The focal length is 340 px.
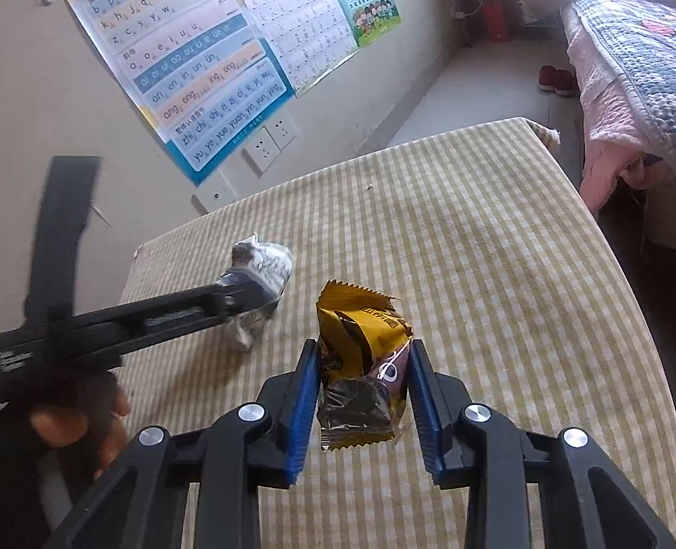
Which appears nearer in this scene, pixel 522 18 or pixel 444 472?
pixel 444 472

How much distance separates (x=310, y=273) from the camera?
0.270m

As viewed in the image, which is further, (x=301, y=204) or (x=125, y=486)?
(x=301, y=204)

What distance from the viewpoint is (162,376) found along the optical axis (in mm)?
273

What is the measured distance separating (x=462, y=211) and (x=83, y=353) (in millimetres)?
255

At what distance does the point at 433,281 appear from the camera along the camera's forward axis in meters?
0.217

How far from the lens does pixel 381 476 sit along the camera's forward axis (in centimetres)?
15.4

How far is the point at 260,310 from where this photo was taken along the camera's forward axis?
248 millimetres

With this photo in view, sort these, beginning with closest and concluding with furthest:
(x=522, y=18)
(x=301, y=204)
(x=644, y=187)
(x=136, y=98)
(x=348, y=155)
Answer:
1. (x=644, y=187)
2. (x=301, y=204)
3. (x=136, y=98)
4. (x=348, y=155)
5. (x=522, y=18)

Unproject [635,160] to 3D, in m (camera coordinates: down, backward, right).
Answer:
(-0.097, -0.186, 0.249)

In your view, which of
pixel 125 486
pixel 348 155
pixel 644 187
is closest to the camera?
pixel 125 486

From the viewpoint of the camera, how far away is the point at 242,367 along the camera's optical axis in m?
0.241

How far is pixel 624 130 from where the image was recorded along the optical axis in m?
0.182

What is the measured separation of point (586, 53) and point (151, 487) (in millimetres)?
692

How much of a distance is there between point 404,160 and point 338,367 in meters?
0.257

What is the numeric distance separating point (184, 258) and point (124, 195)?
32.2cm

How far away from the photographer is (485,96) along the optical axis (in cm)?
119.4

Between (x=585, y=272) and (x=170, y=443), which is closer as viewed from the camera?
(x=170, y=443)

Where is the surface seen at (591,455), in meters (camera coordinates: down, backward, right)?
(0.040, -0.049, 0.054)

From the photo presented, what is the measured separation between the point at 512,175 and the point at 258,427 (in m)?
0.264

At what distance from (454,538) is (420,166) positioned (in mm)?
296

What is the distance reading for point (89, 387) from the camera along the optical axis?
12.0 centimetres

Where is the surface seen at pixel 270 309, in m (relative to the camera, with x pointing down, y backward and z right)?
(0.027, -0.256, -0.053)
